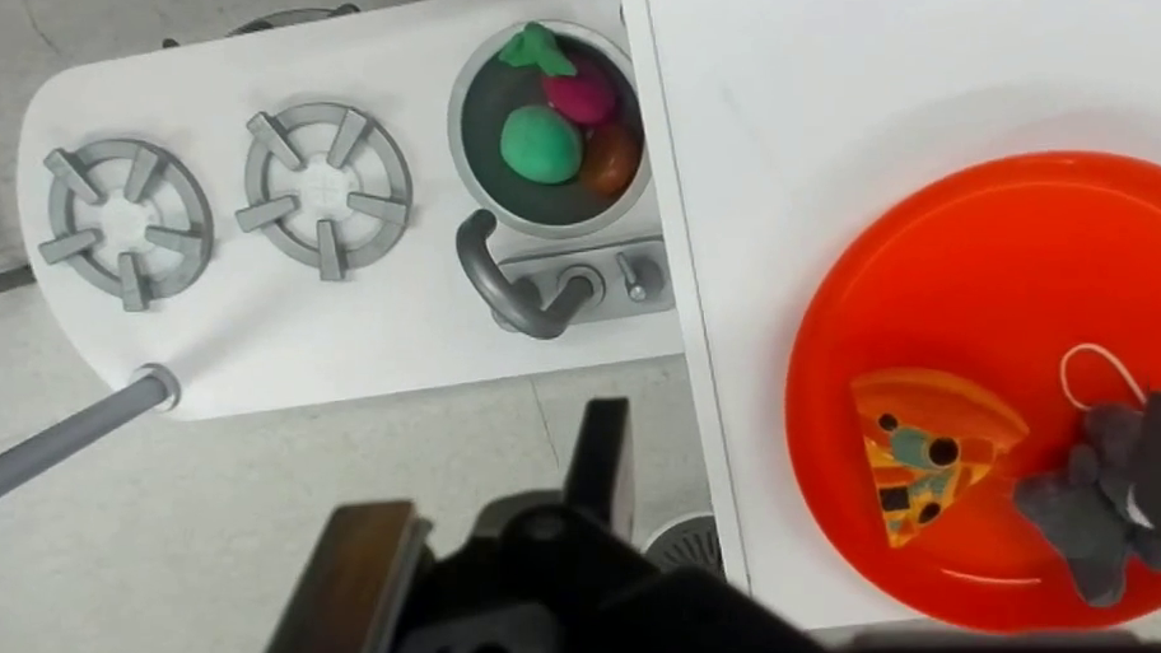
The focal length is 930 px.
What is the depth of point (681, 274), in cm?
35.1
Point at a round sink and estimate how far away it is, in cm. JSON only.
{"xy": [481, 106], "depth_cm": 74.1}
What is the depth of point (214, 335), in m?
0.799
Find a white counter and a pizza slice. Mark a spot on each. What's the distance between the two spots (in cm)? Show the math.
White counter: at (418, 349), depth ≈ 79.0 cm
Pizza slice: at (924, 451), depth ≈ 34.1 cm
Difference in the image plane ≈ 33.2 cm
Depth difference = 79.0 − 34.1 = 44.9 cm
Total distance = √(difference in the image plane² + depth difference²) = √(33.2² + 44.9²) = 55.8 cm
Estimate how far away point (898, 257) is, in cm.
34.0
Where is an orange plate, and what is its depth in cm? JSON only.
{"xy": [1029, 255], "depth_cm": 33.7}
